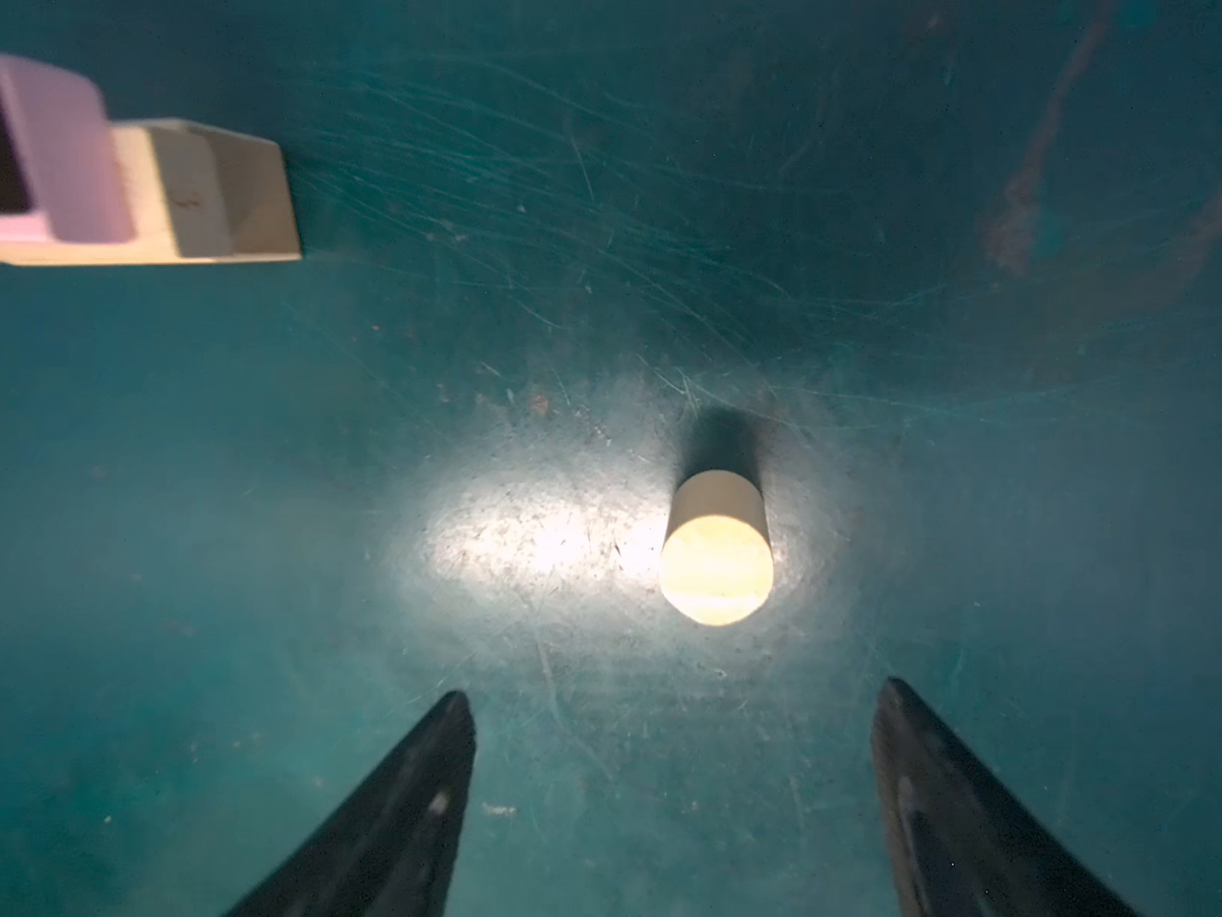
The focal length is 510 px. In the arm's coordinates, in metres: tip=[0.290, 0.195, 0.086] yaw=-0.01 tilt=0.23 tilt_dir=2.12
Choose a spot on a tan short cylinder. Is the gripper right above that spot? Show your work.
Tan short cylinder: pixel (719, 549)
Where the gripper would land: (672, 583)
Gap right in the image ≈ 0.012 m
Gap up in the image ≈ 0.009 m
Image right, in the arm's axes = (cos(yaw), sin(yaw)) = (cos(-0.01), sin(-0.01)) = (1.000, -0.010)
Image up, in the arm's axes = (-sin(yaw), cos(yaw)) = (0.010, 1.000)
Move = gap right · image right + gap up · image up = 0.012 · (1.000, -0.010) + 0.009 · (0.010, 1.000) = (0.012, 0.009) m
Goal = tip + move = (0.290, 0.195) + (0.012, 0.009) = (0.302, 0.204) m
Distance to move = √(0.012² + 0.009²) = 0.015 m
Lined up (within 0.02 m)? 0.015 < 0.02, so yes
